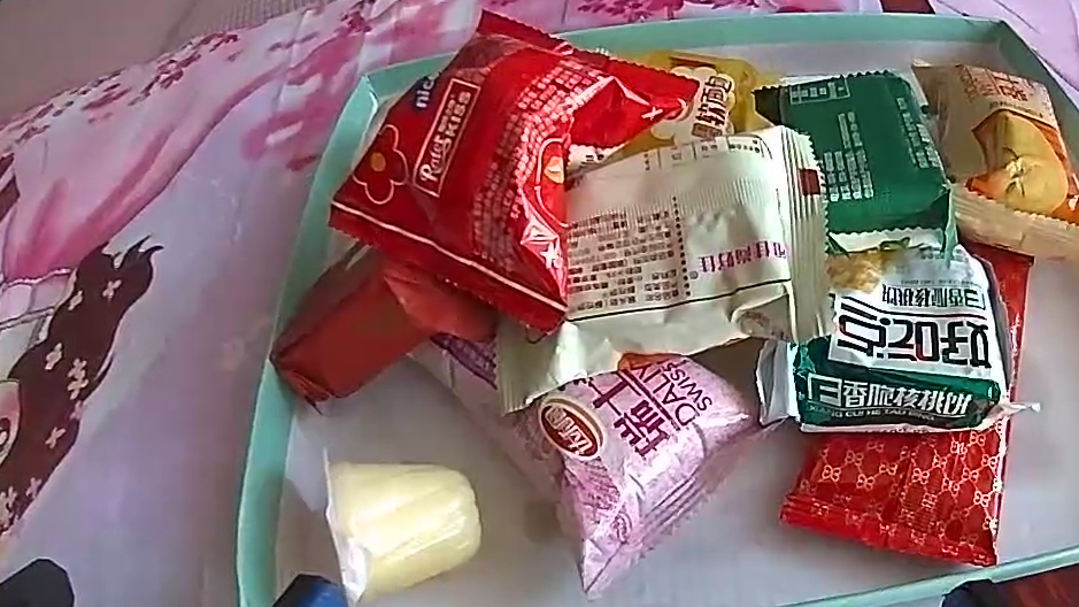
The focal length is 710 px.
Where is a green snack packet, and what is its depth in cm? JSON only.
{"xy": [914, 354], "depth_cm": 16.6}
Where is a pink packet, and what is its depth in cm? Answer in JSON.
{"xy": [626, 447], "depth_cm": 16.7}
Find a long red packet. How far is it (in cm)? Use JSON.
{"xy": [908, 494], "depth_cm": 17.9}
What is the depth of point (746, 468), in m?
0.197
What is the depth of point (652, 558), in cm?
18.6
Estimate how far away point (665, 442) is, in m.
0.169
